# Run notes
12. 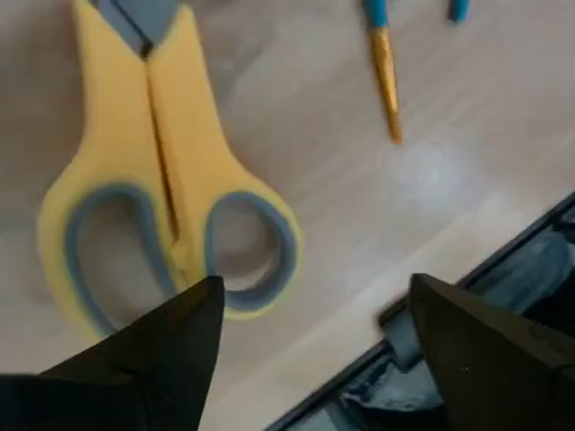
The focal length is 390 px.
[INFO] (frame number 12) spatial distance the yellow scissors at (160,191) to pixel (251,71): 1.5 inches.
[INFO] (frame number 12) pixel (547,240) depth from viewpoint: 8.6 inches.
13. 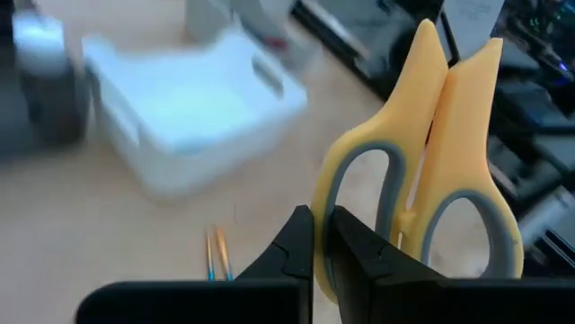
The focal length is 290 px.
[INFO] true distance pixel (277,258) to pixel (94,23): 17.3 inches.
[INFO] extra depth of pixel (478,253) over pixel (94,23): 3.4 inches.
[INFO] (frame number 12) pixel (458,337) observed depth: 3.2 inches.
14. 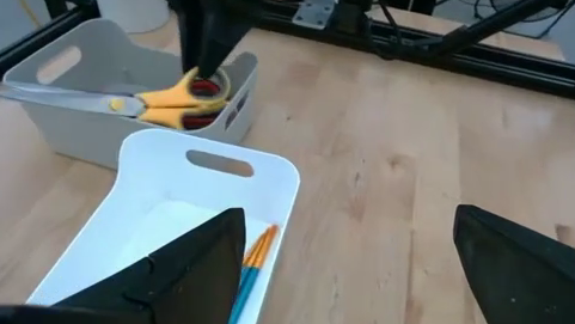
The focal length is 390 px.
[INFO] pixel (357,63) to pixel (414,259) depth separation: 8.4 inches.
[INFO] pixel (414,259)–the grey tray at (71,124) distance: 12.8 inches.
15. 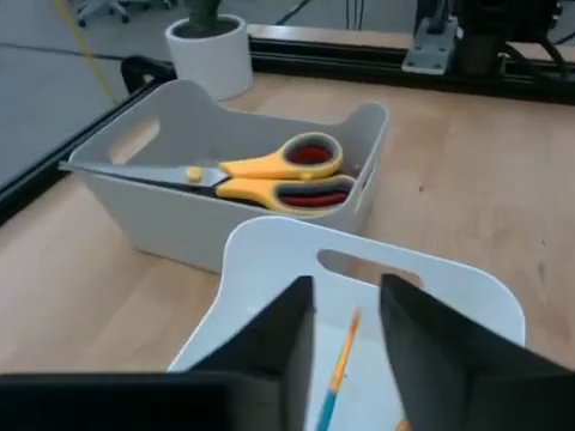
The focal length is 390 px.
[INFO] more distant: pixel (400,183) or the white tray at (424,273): Pixel (400,183).
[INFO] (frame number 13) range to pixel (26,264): 7.9 inches.
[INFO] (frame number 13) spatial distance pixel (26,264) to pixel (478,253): 21.6 inches.
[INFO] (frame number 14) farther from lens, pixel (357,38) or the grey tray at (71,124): Pixel (357,38).
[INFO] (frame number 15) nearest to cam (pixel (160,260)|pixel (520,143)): Pixel (160,260).
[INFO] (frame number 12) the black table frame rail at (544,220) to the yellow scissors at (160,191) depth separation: 4.7 inches.
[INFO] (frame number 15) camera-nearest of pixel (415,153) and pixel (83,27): Pixel (415,153).
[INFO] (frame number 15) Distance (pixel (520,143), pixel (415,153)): 4.1 inches.
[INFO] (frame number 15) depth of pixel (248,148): 14.0 inches.
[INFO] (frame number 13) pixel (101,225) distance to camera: 9.3 inches.
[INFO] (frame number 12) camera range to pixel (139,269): 4.5 inches.
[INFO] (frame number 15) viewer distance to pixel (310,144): 11.4 inches.
